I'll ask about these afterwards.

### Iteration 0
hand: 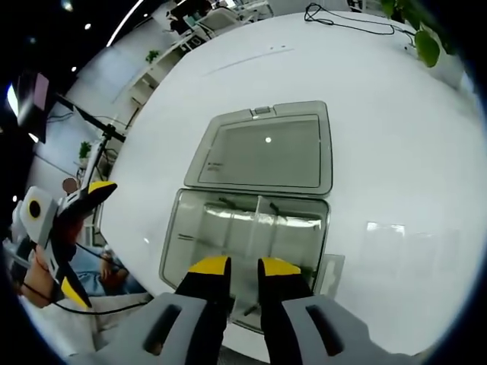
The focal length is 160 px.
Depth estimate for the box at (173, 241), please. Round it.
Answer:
About 7 in
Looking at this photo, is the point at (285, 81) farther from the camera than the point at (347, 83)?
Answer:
Yes

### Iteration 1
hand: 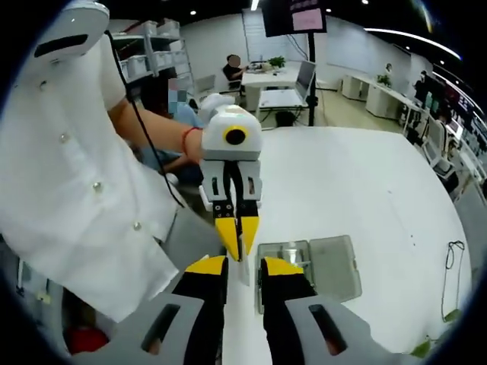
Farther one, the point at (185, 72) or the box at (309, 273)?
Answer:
The point at (185, 72)
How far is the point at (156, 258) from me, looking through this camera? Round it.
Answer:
About 9 in
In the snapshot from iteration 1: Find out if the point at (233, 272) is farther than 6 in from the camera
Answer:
Yes
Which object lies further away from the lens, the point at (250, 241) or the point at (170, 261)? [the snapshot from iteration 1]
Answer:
The point at (170, 261)
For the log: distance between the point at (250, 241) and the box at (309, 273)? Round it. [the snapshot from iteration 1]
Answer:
About 9 in
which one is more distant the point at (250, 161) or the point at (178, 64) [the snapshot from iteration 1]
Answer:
The point at (178, 64)
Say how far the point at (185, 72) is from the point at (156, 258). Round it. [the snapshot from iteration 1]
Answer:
About 136 in
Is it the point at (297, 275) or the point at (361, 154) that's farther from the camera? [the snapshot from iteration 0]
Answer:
The point at (361, 154)
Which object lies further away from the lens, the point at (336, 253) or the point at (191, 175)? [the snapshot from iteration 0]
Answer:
The point at (191, 175)
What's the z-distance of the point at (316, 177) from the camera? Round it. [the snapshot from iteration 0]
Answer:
About 5 in
